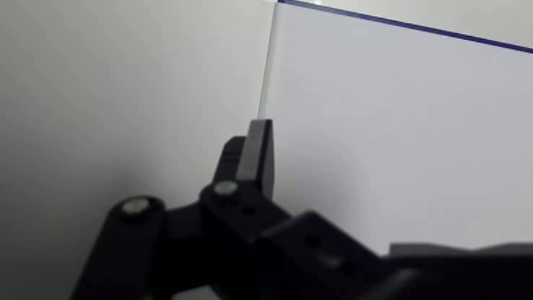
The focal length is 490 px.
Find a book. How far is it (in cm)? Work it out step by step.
Position in the image: (418, 88)
Opposite edges: (389, 245), (428, 27)
Size in pixels = √((428 − 389)² + (245 − 27)²) = 221 px
Physical size ≈ 15.4 cm
Distance from the camera = focal length × physical size / size in pixels = 490 × 15.4 / 221 = 34.1 cm
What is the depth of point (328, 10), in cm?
33.4
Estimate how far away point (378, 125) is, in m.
0.340
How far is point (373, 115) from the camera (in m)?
0.339
